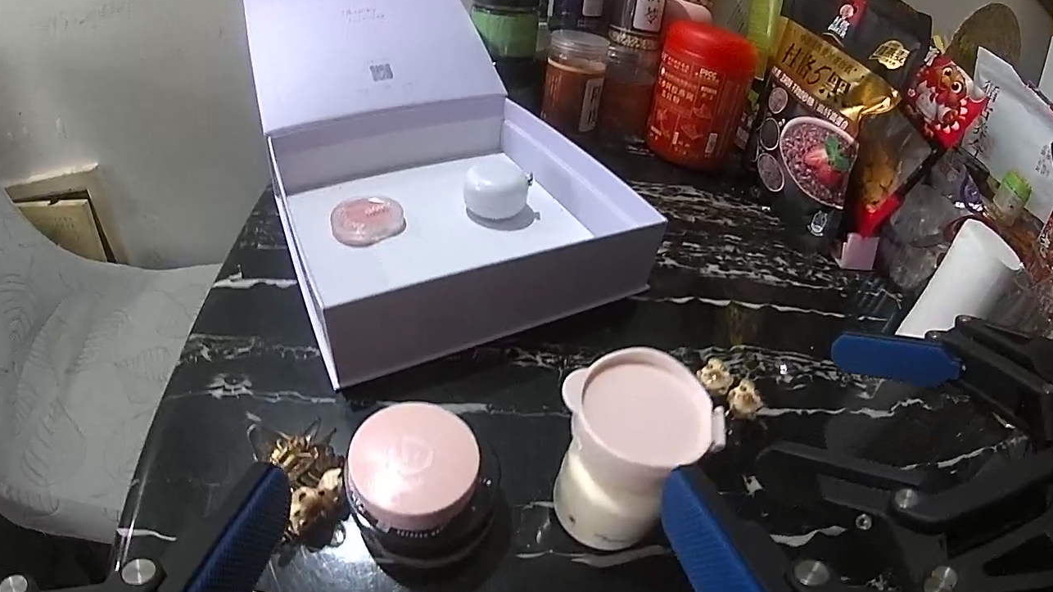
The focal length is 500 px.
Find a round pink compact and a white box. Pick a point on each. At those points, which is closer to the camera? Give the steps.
Round pink compact: pixel (363, 220), depth ≈ 36.8 cm
White box: pixel (381, 95), depth ≈ 40.6 cm
Comparison: 36.8 < 40.6
Answer: round pink compact
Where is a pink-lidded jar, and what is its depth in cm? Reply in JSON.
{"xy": [418, 476], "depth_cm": 18.1}
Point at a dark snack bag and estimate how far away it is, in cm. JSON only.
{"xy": [851, 43], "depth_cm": 32.2}
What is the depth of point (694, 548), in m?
0.091
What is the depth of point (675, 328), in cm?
32.5
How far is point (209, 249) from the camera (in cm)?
79.7
